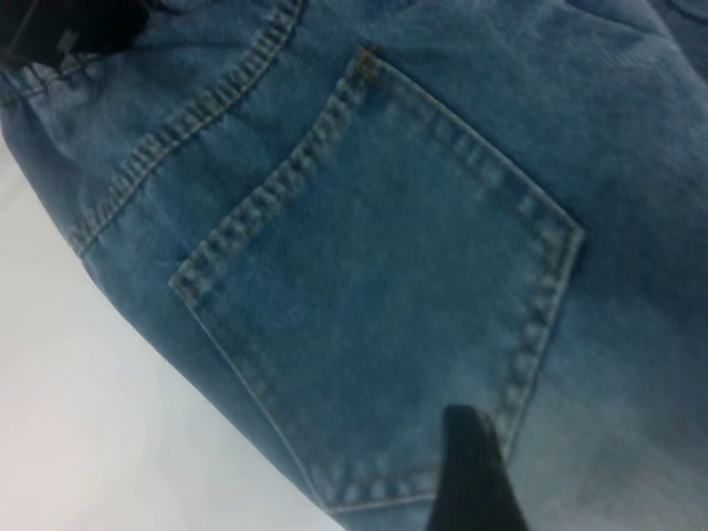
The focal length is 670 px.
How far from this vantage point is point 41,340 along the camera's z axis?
1.015 feet

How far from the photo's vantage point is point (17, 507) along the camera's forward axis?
304 millimetres

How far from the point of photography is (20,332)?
312mm

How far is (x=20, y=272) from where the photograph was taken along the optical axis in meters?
0.32
